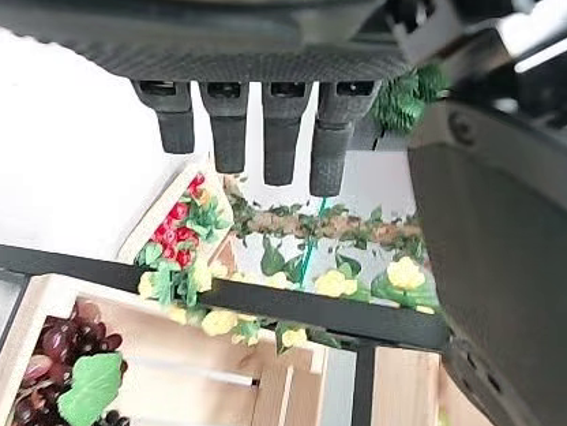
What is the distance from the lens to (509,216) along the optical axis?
7.0 cm

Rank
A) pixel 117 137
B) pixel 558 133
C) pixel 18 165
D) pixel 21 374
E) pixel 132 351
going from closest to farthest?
pixel 558 133, pixel 21 374, pixel 132 351, pixel 18 165, pixel 117 137

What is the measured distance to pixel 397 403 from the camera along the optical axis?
0.326 metres

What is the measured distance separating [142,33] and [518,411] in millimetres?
99

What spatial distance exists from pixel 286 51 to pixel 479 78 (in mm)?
30

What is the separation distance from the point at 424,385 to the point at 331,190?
22.2cm

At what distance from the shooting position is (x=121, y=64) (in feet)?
0.240

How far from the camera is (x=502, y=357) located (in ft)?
0.279

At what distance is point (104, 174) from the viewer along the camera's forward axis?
957 mm

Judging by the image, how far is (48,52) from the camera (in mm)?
776

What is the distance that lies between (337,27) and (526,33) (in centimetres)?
2.6

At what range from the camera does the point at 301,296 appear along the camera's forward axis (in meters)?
0.380

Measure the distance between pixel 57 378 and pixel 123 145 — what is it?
72.8 cm

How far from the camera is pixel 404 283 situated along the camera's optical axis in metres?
0.356

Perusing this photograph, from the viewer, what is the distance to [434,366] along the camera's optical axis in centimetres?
31.4

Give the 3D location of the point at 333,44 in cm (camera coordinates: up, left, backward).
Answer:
(2.8, -0.8, -7.0)

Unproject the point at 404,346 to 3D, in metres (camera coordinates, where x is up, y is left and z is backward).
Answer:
(-0.105, -0.096, -0.342)

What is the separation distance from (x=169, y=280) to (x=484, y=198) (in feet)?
1.220

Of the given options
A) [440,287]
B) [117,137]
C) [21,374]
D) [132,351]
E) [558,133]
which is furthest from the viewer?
[117,137]

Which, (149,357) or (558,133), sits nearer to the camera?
(558,133)

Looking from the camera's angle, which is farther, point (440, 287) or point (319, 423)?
point (319, 423)

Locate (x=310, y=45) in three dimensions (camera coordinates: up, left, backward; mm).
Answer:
(28, -4, -70)

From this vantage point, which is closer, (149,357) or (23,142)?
(149,357)
